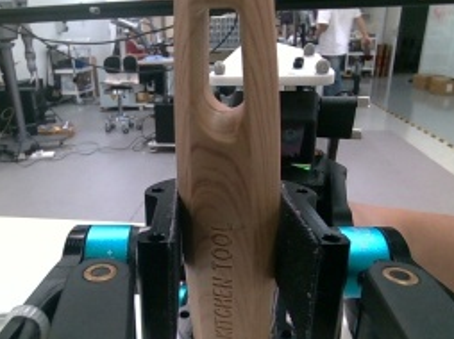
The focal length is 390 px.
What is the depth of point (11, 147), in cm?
330.0
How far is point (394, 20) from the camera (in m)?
5.494
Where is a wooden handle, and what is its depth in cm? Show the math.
Position in the image: (227, 136)
Opposite edges: (179, 189), (277, 189)
Size in pixels = 277 - 179 = 98 px
True size ≈ 2.3 cm
Depth = focal length * true size / size in pixels = 390 * 2.3 / 98 = 9.2 cm
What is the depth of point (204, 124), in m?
0.086
